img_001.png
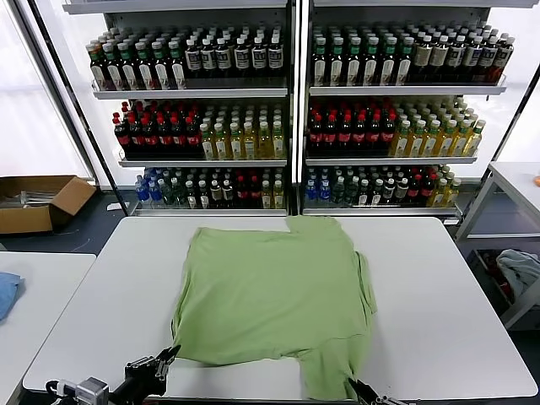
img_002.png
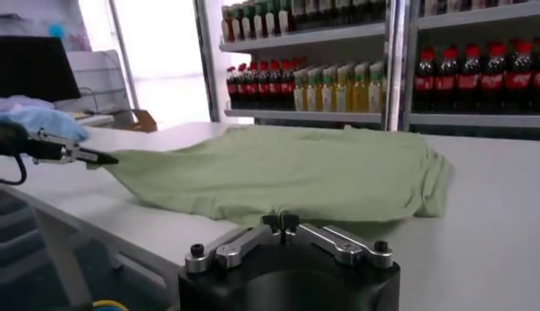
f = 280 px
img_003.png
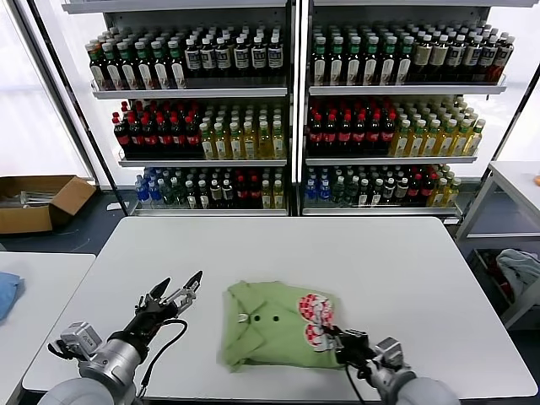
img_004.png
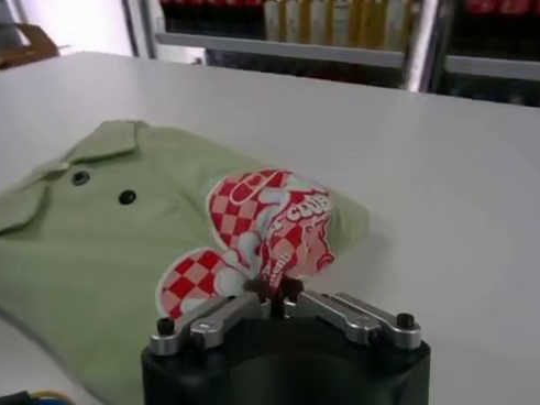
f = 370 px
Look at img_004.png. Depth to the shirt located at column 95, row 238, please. About 0.275 meters.
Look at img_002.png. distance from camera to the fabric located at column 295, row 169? About 0.528 meters.
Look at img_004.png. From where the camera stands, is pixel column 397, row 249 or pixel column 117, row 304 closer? Pixel column 117, row 304.
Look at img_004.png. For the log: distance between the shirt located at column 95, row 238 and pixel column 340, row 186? About 0.215 meters.
